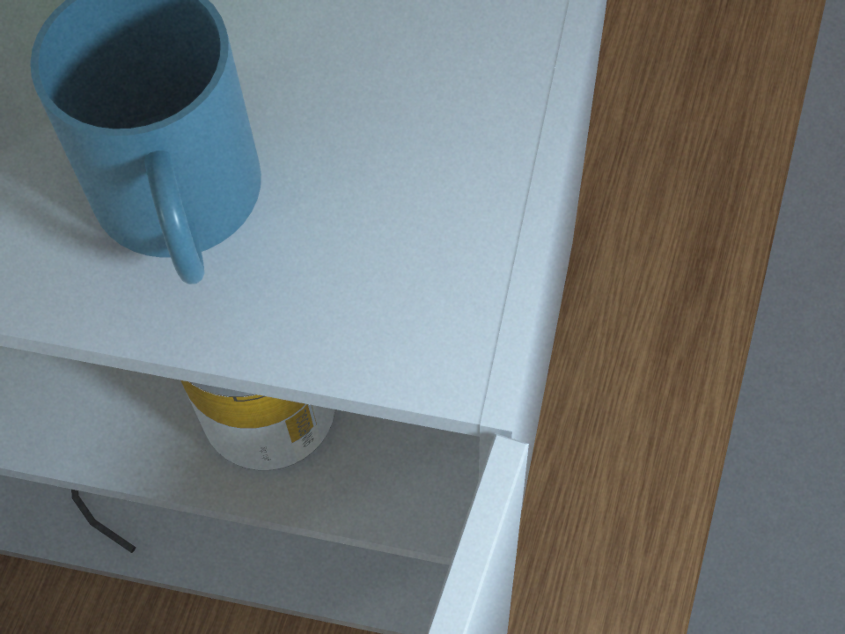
What distance separates the spot at (x=694, y=230) from the camera, in centimetres?
That's 103.9 cm.
how far the mug at pixel (x=144, y=86) from the spot at (x=379, y=581)
(in centimetres)
They're about 43.5 cm apart.
What's the z-distance of the mug at pixel (x=144, y=86) from the camera, in centimetres?
The depth is 58.8 cm.
How much distance separates the camera from the spot at (x=382, y=94), in centimetres?
Approximately 61.4 cm.
From this vantage point, how far off is the spot at (x=379, y=581), in centimetres?
It's 91.2 cm away.
Guess how far the spot at (x=133, y=124) is from the lens. (in centimetres)
Close to 60.5 cm.
